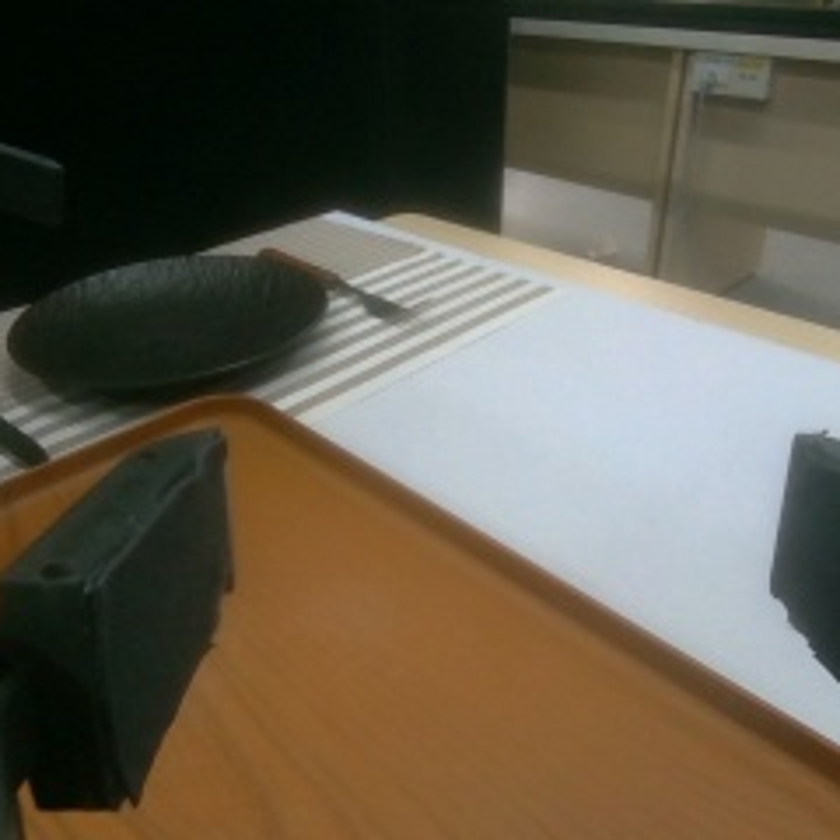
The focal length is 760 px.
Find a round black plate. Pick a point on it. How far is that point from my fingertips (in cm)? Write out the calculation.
Where the fingertips would meet: pixel (492, 463), depth ~ 11.2 cm
Round black plate: pixel (173, 323), depth ~ 54.0 cm
Ahead = object depth - fingertip depth = 54.0 - 11.2 = 42.8 cm
Right of the fingertips ~ -19.3 cm
Down from the fingertips ~ -7.4 cm
Distance = sqrt(ahead**2 + right**2 + down**2) = sqrt(42.8**2 + (-19.3)**2 + (-7.4)**2) = 47.5 cm
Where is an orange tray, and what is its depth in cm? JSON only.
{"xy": [432, 701], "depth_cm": 27.1}
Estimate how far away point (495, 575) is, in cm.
32.2
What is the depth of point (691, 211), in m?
1.20
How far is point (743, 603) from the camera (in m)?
0.31
